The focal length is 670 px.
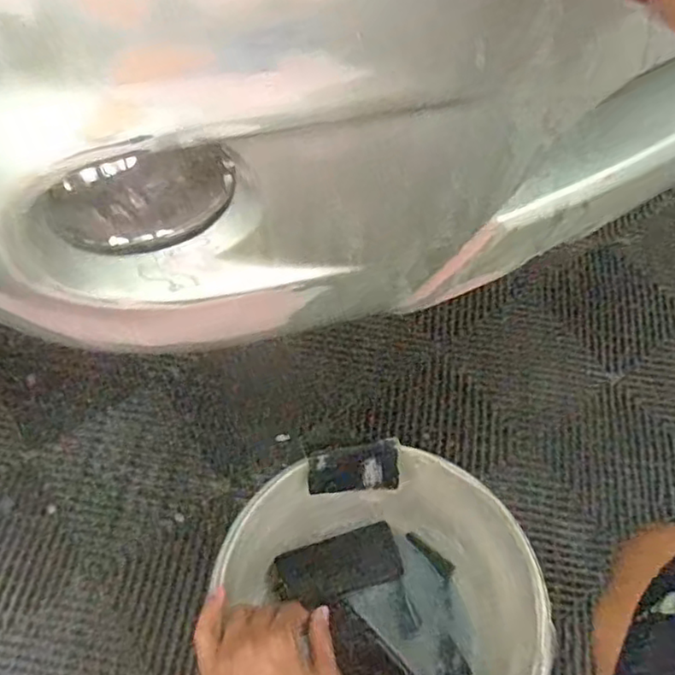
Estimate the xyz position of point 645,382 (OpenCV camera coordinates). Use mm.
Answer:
(498, 73, 1085)

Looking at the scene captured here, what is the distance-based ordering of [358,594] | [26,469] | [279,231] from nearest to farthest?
[279,231] → [358,594] → [26,469]

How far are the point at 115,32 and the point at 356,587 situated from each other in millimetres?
662

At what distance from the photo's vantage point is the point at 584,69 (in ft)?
1.222

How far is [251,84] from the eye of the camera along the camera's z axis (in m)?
0.301

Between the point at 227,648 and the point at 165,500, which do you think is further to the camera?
the point at 165,500

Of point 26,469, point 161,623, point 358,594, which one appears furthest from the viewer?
point 26,469

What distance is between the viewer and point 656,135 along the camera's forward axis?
0.515 m

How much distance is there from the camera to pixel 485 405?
1.039m

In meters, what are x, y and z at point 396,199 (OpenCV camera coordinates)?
(0.037, -0.086, 0.416)

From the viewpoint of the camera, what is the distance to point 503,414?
40.79 inches

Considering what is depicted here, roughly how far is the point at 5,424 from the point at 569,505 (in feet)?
2.726

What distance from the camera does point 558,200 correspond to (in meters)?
0.498

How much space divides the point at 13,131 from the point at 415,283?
0.303 m

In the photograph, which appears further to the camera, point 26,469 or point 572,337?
point 572,337

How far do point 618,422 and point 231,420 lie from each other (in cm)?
60.0

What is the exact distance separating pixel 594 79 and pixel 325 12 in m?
0.183

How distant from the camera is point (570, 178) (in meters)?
0.516

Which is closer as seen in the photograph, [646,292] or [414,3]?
[414,3]

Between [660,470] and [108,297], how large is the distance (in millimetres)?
909

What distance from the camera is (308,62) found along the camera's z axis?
30.3 cm

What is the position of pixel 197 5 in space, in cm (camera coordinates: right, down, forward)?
(-5.6, -13.2, 26.7)

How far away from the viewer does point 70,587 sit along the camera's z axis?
874mm
